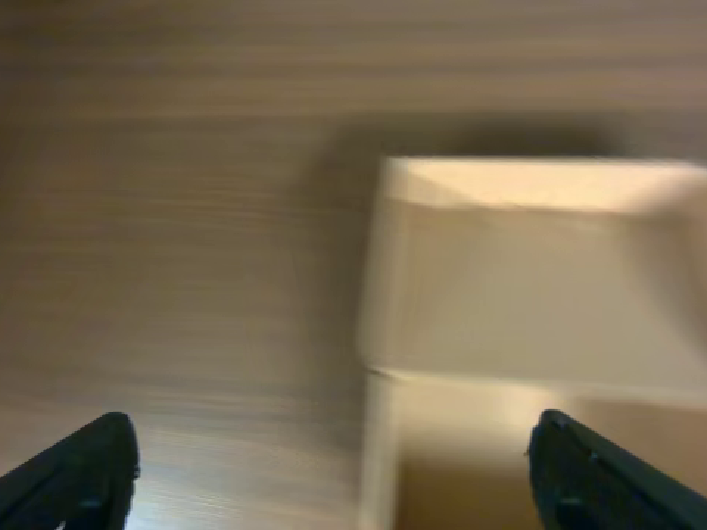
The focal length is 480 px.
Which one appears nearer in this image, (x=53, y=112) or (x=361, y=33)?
(x=361, y=33)

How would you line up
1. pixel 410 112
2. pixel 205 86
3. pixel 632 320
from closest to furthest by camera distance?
pixel 632 320
pixel 410 112
pixel 205 86

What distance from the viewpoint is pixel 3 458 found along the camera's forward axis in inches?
17.03

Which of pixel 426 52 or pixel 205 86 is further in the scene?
pixel 205 86

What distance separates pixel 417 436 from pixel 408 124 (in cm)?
24.9

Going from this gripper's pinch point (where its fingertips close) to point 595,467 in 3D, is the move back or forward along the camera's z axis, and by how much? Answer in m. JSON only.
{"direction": "back", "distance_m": 0.021}

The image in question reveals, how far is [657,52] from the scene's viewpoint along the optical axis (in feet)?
1.20

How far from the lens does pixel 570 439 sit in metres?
0.08

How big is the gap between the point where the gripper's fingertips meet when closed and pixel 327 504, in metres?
0.32

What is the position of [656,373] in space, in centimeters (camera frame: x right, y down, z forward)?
(21.6, 7.7, 34.4)

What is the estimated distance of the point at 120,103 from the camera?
1.452 feet

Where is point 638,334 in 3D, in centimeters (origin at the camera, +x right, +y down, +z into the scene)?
(20.3, 5.0, 34.5)

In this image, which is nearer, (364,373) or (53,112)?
(364,373)

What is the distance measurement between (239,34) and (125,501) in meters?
0.42

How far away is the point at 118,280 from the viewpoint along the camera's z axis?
1.400 feet

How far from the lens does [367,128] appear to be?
15.69 inches

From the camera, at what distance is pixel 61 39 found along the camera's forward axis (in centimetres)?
46.1

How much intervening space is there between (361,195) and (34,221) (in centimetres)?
31.8

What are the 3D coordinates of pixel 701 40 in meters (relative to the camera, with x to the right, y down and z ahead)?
(0.259, -0.167, 0.360)

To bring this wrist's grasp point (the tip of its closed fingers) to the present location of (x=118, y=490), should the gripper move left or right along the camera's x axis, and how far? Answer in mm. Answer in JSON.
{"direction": "left", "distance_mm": 40}

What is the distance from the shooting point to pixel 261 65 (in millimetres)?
420

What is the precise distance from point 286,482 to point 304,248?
0.19 m

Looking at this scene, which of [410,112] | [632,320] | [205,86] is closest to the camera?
[632,320]

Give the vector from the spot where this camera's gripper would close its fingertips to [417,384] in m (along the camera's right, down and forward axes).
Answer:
(0.053, 0.059, 0.278)

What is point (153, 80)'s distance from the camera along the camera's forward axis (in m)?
0.44

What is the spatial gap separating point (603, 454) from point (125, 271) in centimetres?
42.9

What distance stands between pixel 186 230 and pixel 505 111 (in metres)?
0.29
